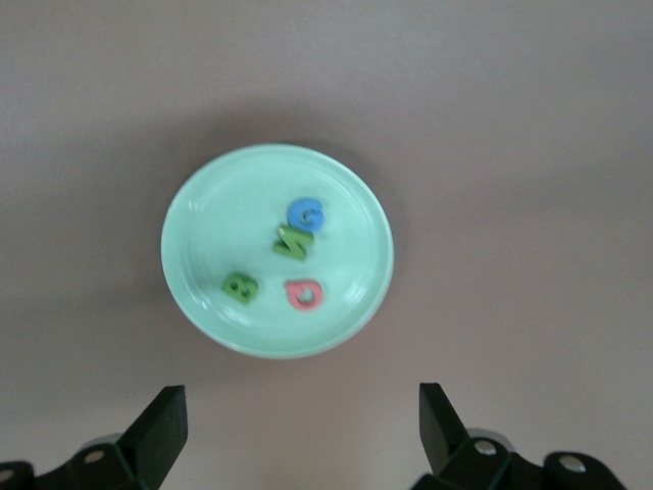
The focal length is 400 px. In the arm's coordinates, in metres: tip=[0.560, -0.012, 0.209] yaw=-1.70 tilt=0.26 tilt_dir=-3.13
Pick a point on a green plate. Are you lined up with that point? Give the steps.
Green plate: pixel (228, 213)
Going straight down, the gripper lands at: (305, 233)
Gap right in the picture ~ -0.067 m
Gap up in the picture ~ 0.019 m
Picture right, in the arm's axes = (cos(yaw), sin(yaw)) = (cos(-1.70), sin(-1.70)) = (-0.129, -0.992)
Picture up, in the arm's axes = (-sin(yaw), cos(yaw)) = (0.992, -0.129)
Move = gap right * picture right + gap up * picture up = -0.067 * (-0.129, -0.992) + 0.019 * (0.992, -0.129) = (0.027, 0.064) m
Goal = tip + move = (0.560, -0.012) + (0.027, 0.064) = (0.587, 0.052) m
Length of the move = sqrt(0.027**2 + 0.064**2) = 0.069 m
Lined up (within 0.02 m)? 0.069 >= 0.02, so no
